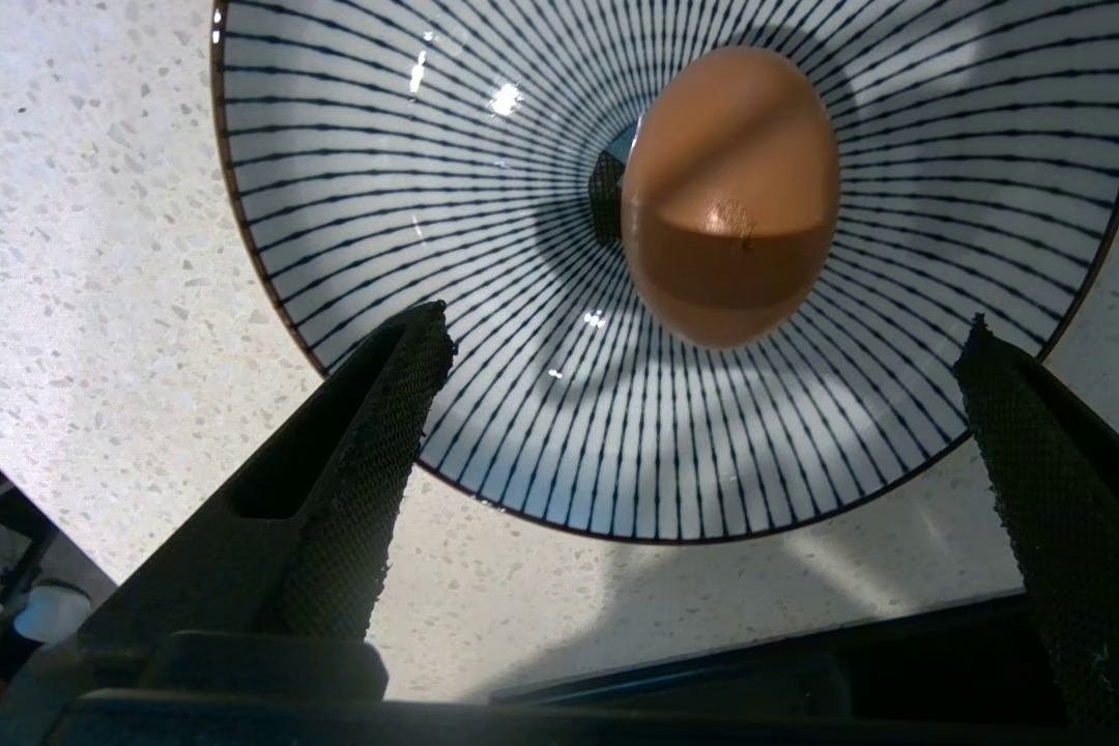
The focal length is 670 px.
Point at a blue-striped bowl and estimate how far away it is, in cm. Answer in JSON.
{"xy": [424, 115], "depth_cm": 14.5}
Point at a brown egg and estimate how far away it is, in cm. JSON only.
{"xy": [733, 172], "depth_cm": 11.3}
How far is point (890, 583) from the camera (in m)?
0.223
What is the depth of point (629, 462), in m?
0.182
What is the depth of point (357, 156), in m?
0.148
